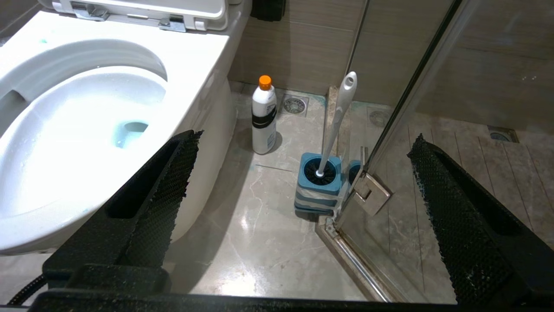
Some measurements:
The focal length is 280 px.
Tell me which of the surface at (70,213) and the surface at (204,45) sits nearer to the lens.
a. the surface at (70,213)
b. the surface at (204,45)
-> a.
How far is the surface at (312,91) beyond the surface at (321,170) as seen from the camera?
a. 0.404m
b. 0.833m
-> a.
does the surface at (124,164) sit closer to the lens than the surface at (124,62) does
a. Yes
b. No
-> a.
